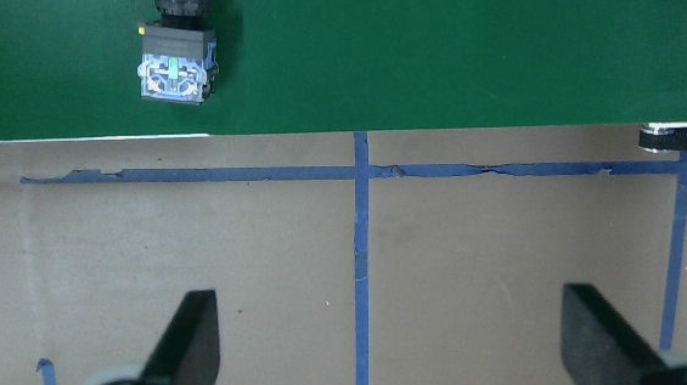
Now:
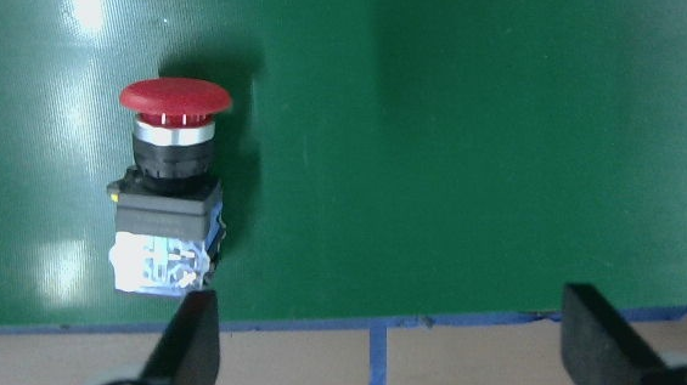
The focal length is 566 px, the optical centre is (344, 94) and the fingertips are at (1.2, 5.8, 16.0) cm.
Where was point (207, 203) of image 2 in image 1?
[206, 34]
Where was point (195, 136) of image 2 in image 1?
out of view
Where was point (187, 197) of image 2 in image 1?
[192, 29]
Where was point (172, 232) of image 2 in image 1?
[181, 53]
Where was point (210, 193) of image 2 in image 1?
[208, 30]
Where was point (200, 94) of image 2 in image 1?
out of view
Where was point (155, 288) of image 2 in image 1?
[168, 95]
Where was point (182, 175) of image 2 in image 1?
[188, 14]
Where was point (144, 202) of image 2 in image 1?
[162, 32]
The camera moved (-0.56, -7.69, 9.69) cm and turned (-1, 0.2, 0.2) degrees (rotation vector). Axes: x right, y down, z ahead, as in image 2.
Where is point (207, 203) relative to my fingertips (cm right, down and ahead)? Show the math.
Match in image 1: (206, 34)
Lens distortion: small
Corrected for the turn = (206, 34) rotated by (1, -0.2, -0.2) degrees = (203, 24)
Disparity in y = 24 - 203 = -179 px
Pixels from centre = 24 - 94 = -70 px
Depth = (focal length * move down - pixels from centre * move ahead) / disparity = (566 * (-7.69) - (-70) * 9.69) / (-179) = (-4352.54 - (-678.3)) / (-179) = -3674.24 / (-179) = 20.5 cm
Right of the camera = (x - centre x) * depth / focal length = (207 - 344) * 20.5 / 566 = -5.0 cm
Down from the camera = (y - centre y) * depth / focal length = (203 - 94) * 20.5 / 566 = 3.9 cm
From the fingertips = (right, down, depth) - fingertips = (-5.0, 3.9, 20.5) - (1.2, 5.8, 16.0) = (-6.2, -1.9, 4.5) cm
Between the fingers? no
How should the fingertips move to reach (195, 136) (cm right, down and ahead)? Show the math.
Match in image 1: out of view, so can't triangulate
Depth by eye: about 21.0 cm
Right of the camera = (x - centre x) * depth / focal length = (195 - 344) * 21.0 / 566 = -5.5 cm
Down from the camera = (y - centre y) * depth / focal length = (136 - 94) * 21.0 / 566 = 1.6 cm
From the fingertips = (right, down, depth) - fingertips = (-5.5, 1.6, 21.0) - (1.2, 5.8, 16.0) = (-6.7, -4.2, 5.0) cm
Between the fingers? no
